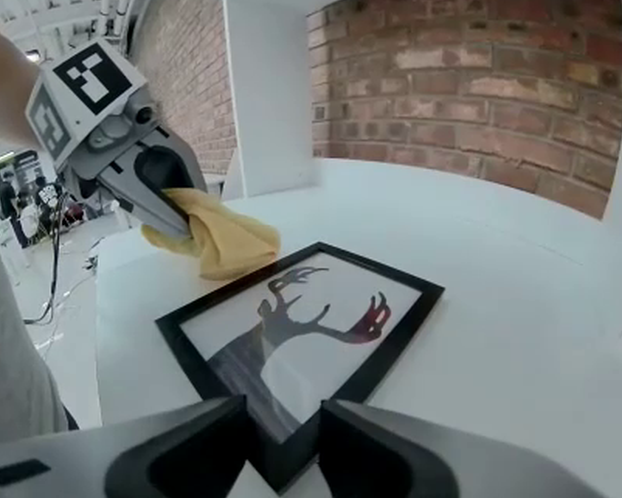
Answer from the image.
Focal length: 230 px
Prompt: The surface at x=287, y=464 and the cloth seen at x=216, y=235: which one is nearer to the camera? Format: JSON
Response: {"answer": "surface at x=287, y=464"}

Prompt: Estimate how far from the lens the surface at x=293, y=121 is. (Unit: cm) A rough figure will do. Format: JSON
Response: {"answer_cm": 62}

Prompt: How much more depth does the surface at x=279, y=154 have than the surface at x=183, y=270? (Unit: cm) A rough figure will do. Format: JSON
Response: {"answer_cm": 38}

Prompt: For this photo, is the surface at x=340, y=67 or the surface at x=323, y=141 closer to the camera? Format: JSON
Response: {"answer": "surface at x=340, y=67"}

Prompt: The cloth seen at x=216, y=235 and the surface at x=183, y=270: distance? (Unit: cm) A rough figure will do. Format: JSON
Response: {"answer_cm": 9}

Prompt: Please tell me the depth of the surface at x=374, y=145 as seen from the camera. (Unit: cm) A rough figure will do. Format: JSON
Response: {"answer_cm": 63}

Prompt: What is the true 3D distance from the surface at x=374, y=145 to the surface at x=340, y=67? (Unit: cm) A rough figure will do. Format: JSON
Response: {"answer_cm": 25}

